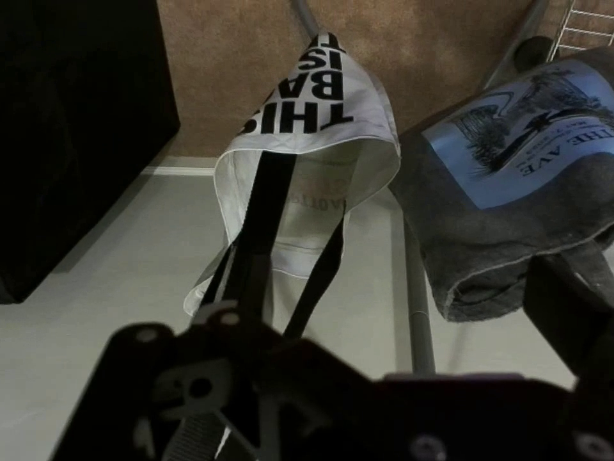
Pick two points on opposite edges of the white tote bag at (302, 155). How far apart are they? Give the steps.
Physical span ≈ 13.2 cm
Opposite edges: (253, 115), (359, 203)
Span in the image = √((359 - 253)² + (203 - 115)²) = 138 px
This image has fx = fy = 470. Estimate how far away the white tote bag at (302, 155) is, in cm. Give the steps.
Depth = focal length × physical span / span in the image = 470 × 13.2 / 138 = 45.0 cm
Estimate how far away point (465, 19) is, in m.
1.030
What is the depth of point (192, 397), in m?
0.115
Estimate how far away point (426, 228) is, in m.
0.456
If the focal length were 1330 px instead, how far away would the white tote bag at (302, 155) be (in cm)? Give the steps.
Depth = focal length × physical span / span in the image = 1330 × 13.2 / 138 = 127.2 cm
